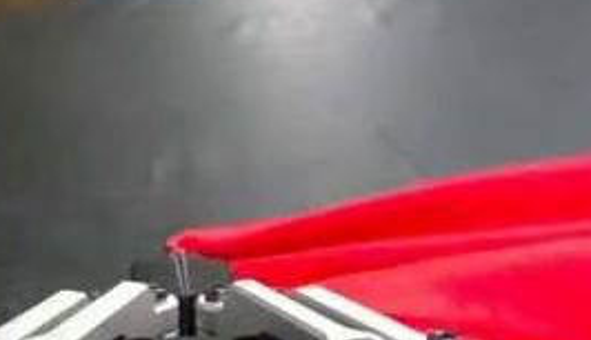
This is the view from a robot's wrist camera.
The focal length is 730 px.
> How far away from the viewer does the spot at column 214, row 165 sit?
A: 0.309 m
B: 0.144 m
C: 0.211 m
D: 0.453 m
A: 0.309 m
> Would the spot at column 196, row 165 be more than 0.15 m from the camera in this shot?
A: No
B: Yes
B: Yes
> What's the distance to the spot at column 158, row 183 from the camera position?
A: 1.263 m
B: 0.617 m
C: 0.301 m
C: 0.301 m
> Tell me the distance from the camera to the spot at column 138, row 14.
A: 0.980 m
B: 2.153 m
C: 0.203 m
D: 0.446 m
D: 0.446 m
